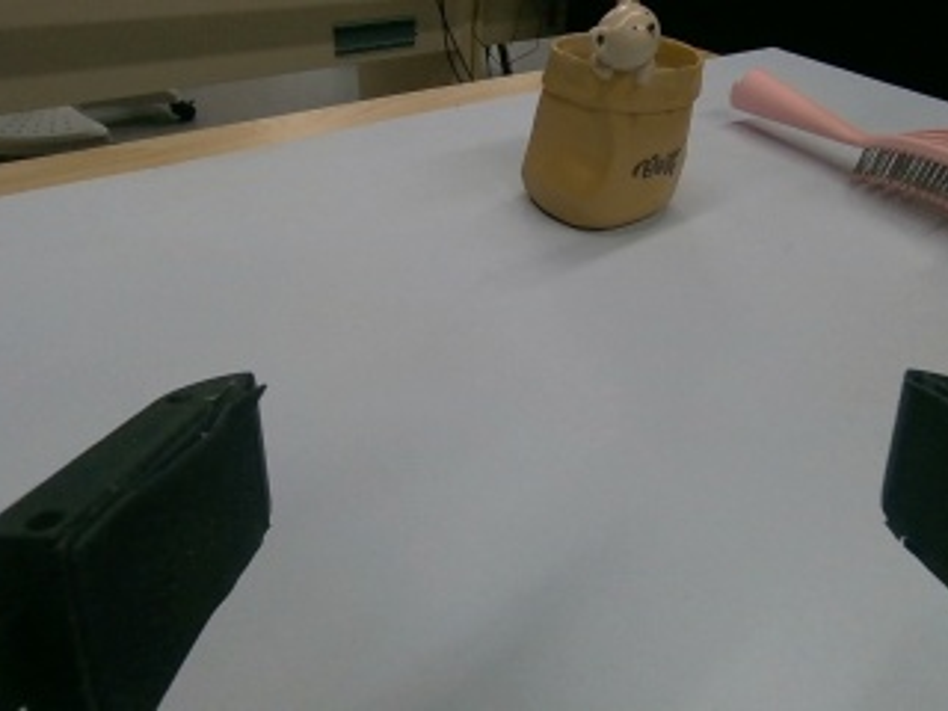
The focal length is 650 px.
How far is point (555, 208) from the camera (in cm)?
32.4
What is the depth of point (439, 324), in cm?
25.9
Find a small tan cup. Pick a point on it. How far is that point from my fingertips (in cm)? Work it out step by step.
Where the fingertips would meet: pixel (561, 398), depth: about 11.4 cm
Small tan cup: pixel (605, 155), depth: about 30.0 cm
Forward = object depth - fingertip depth = 30.0 - 11.4 = 18.6 cm
Right of the fingertips: about 3.6 cm
Down from the fingertips: about -10.1 cm
Total distance = sqrt(forward^2 + right^2 + down^2) = sqrt(18.6^2 + 3.6^2 + (-10.1)^2) = 21.5 cm
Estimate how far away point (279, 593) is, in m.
0.165
